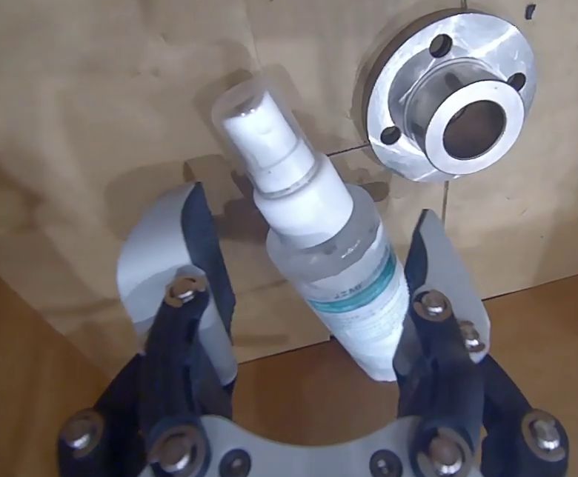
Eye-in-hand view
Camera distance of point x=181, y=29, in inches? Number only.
4.0
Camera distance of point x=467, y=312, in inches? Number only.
3.6
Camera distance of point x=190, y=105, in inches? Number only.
4.6
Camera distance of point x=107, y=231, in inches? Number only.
5.7
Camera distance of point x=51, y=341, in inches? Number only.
6.7
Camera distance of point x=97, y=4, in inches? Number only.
3.7
